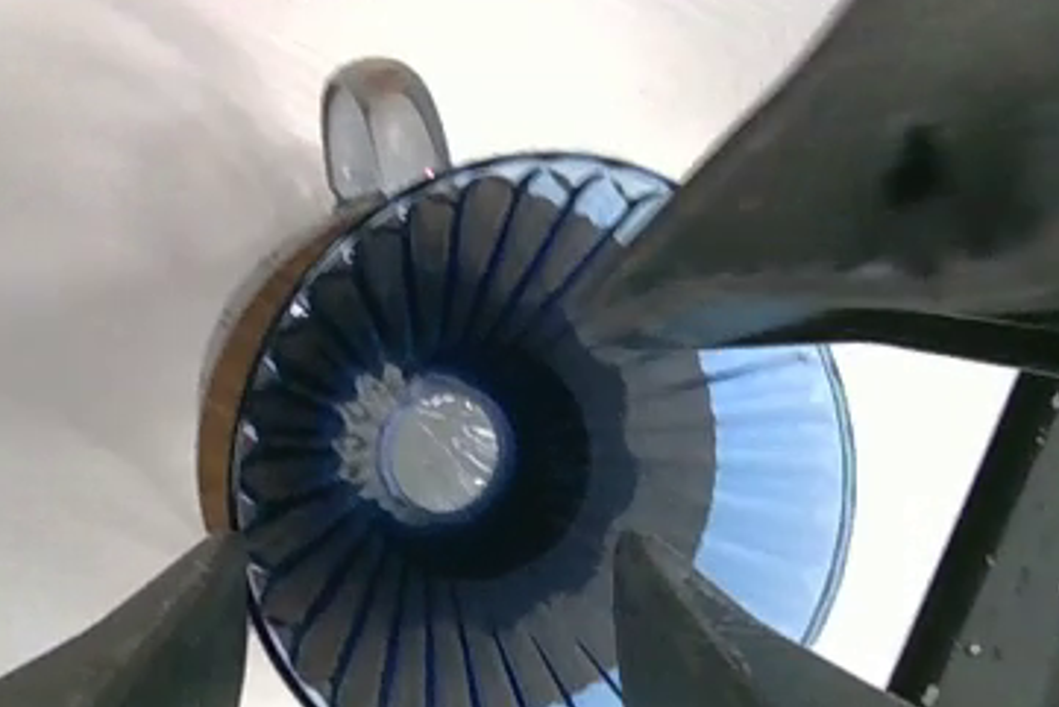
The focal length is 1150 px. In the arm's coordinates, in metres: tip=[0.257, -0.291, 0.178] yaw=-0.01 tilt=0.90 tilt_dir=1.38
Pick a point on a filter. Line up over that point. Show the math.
Filter: at (444, 462)
Where the gripper would land: (362, 508)
Error right in the image ≈ 0.019 m
Error up in the image ≈ 0.007 m
Image right, in the arm's axes = (cos(yaw), sin(yaw)) = (cos(-0.01), sin(-0.01)) = (1.000, -0.010)
Image up, in the arm's axes = (-sin(yaw), cos(yaw)) = (0.010, 1.000)
Move = error right · image right + error up · image up = 0.019 · (1.000, -0.010) + 0.007 · (0.010, 1.000) = (0.019, 0.007) m
Target = tip + move = (0.257, -0.291) + (0.019, 0.007) = (0.276, -0.284) m
Distance to move = √(0.019² + 0.007²) = 0.02025 m
Lined up before moving (within 0.02 m)? 0.02025 ≥ 0.02, so no
